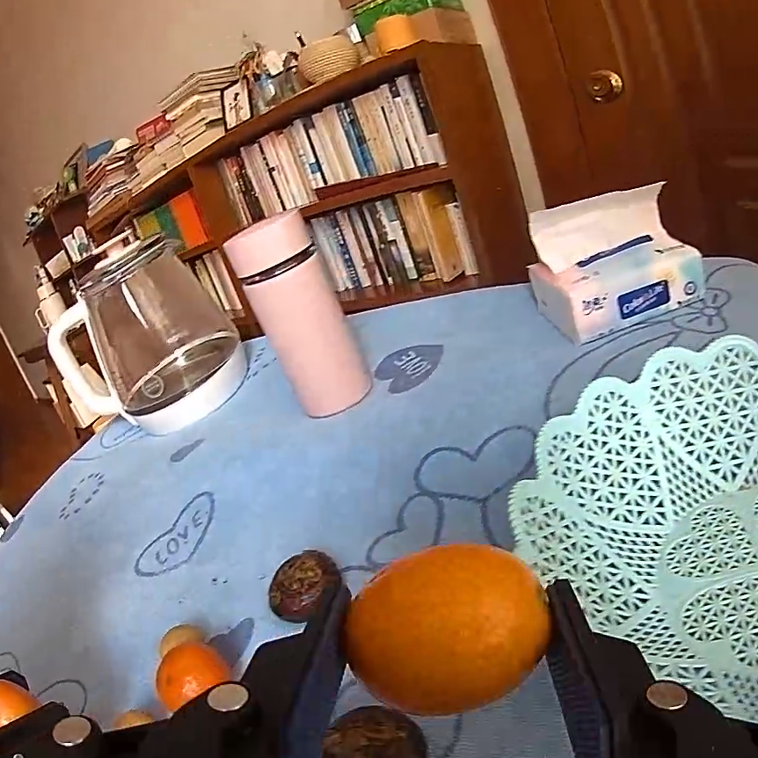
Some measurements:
What gripper opening do I need for the dropped orange @ (446, 630)?
Width-wise, the dropped orange @ (446, 630) comes in at 4.1 centimeters.

What's the depth to the dark brown fruit @ (299, 583)?
The camera's distance to the dark brown fruit @ (299, 583) comes out to 26.1 centimeters.

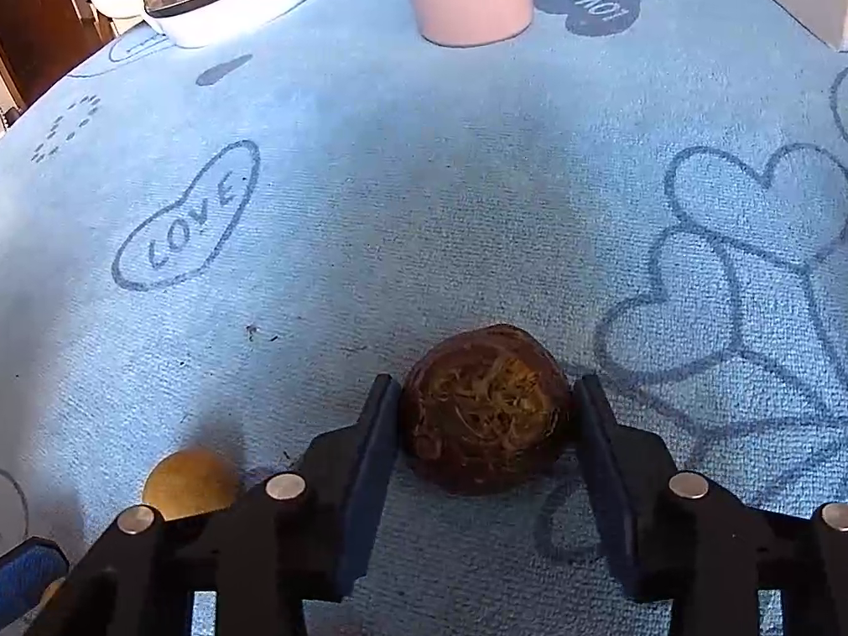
What gripper opening do I need for the dark fruit @ (486, 405)?
Width-wise, the dark fruit @ (486, 405) comes in at 4.0 centimeters.

What's the depth to the dark fruit @ (486, 405)?
The camera's distance to the dark fruit @ (486, 405) comes out to 10.8 centimeters.

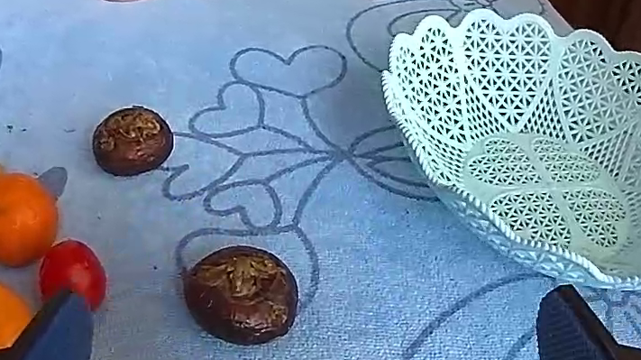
What gripper opening do I need for the dark brown fruit @ (242, 297)?
Width-wise, the dark brown fruit @ (242, 297) comes in at 4.3 centimeters.

What's the depth to the dark brown fruit @ (242, 297)?
The camera's distance to the dark brown fruit @ (242, 297) comes out to 19.4 centimeters.

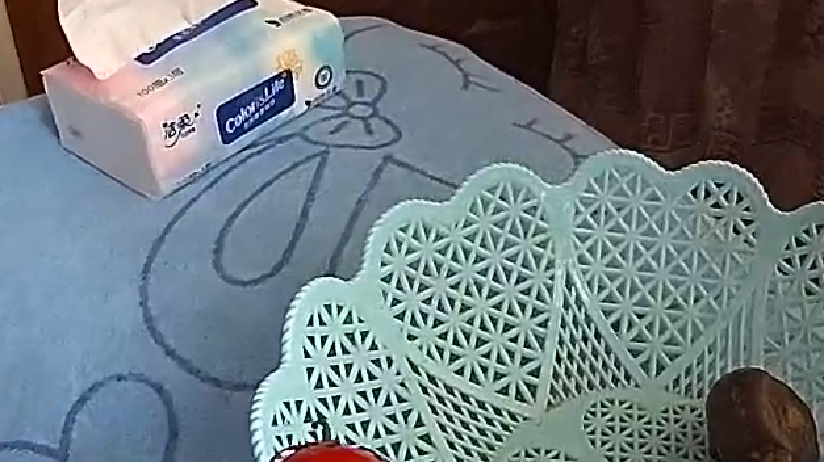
What's the depth to the tissue box @ (255, 61)?
The camera's distance to the tissue box @ (255, 61) comes out to 36.4 centimeters.

